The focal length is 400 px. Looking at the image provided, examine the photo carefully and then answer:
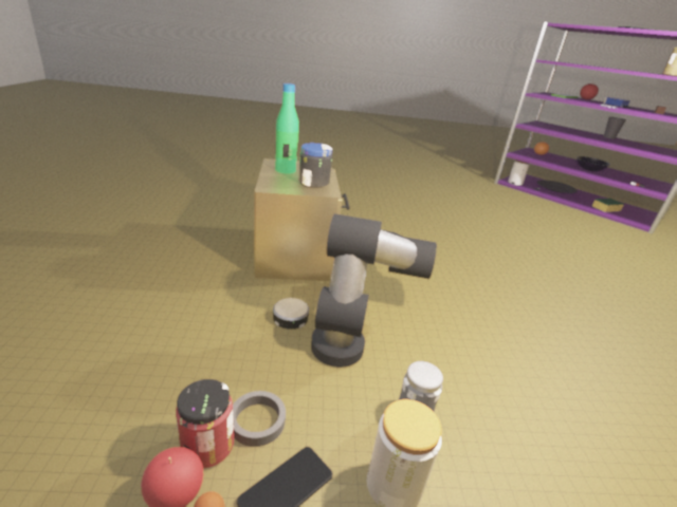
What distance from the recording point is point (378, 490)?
1.926 feet

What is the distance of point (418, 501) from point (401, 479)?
0.260 ft

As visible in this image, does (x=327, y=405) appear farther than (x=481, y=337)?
No

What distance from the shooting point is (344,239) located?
77.1 centimetres

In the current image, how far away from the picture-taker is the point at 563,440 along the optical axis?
29.08 inches

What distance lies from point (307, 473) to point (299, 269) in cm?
56.6

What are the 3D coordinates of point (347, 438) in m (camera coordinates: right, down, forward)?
(0.016, 0.325, 0.696)

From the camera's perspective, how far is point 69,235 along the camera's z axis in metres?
1.199

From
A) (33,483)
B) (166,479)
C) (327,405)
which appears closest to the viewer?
(166,479)

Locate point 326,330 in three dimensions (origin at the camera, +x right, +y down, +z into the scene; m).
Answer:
(-0.025, 0.160, 0.828)

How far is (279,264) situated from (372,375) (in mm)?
412

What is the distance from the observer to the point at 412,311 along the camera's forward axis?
1043 millimetres

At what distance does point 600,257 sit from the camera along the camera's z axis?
1.453 meters

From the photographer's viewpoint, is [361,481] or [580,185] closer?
[361,481]

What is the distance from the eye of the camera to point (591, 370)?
916mm

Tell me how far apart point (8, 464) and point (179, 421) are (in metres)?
0.274

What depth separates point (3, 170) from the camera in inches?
62.12

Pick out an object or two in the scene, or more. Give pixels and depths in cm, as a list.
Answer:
- phone [289,482]: 61.1 cm
- bottle [287,133]: 107.1 cm
- jar [315,165]: 101.3 cm
